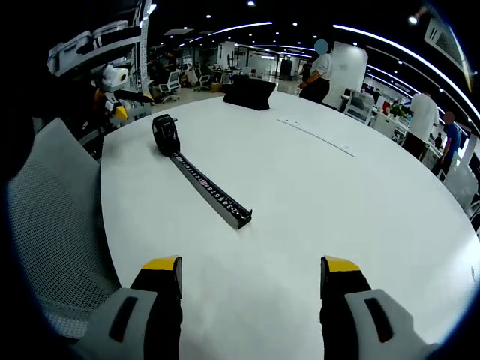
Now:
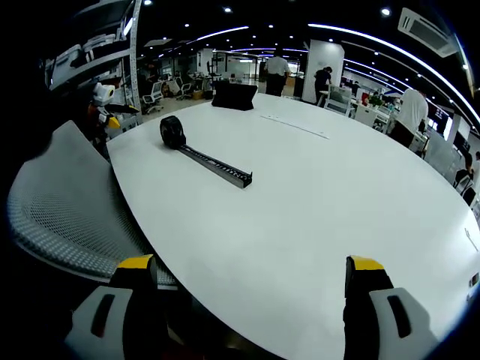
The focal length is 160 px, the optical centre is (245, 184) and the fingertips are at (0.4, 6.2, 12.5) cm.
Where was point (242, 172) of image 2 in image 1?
[240, 205]
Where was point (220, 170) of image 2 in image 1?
[211, 197]
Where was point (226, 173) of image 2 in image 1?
[218, 204]
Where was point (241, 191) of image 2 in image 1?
[235, 233]
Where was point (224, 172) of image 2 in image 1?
[216, 201]
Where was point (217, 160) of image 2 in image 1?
[210, 181]
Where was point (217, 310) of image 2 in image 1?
out of view
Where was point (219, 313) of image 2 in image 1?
out of view
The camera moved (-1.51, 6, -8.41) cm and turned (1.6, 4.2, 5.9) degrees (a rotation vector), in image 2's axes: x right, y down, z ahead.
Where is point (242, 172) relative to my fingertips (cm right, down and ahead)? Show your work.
Match in image 1: (240, 205)
Lens distortion: small
With the camera's turn undone = (240, 205) rotated by (-1.6, -4.2, -5.9) degrees = (231, 211)
Parallax in y = 211 − 172 = 39 px
Pixels from centre = 211 − 184 = 27 px
Depth = (focal length × move down − pixels from centre × move ahead) ÷ parallax = (160 × 6 − 27 × (-8.41)) ÷ 39 = (960 − (-227.07)) ÷ 39 = 1187.07 ÷ 39 = 30.4 cm
Right of the camera = (x − centre x) × depth ÷ focal length = (242 − 245) × 30.4 ÷ 160 = -0.6 cm
Down from the camera = (y − centre y) × depth ÷ focal length = (172 − 184) × 30.4 ÷ 160 = -2.3 cm
From the fingertips = (right, down, depth) − fingertips = (-0.6, -2.3, 30.4) − (0.4, 6.2, 12.5) = (-1.0, -8.5, 17.9) cm
Would the fingertips close on that exact spot? no
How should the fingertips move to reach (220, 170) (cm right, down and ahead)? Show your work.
Match in image 1: (211, 197)
Lens distortion: small
With the camera's turn undone = (211, 197) rotated by (-1.6, -4.2, -5.9) degrees = (200, 206)
Parallax in y = 206 − 170 = 36 px
Pixels from centre = 206 − 184 = 22 px
Depth = (focal length × move down − pixels from centre × move ahead) ÷ parallax = (160 × 6 − 22 × (-8.41)) ÷ 36 = (960 − (-185.02)) ÷ 36 = 1145.02 ÷ 36 = 31.8 cm
Right of the camera ≈ -5.1 cm
Down from the camera ≈ -2.7 cm
From the fingertips = (right, down, depth) − fingertips = (-5.1, -2.7, 31.8) − (0.4, 6.2, 12.5) = (-5.5, -8.9, 19.3) cm
Would the fingertips close on that exact spot? no
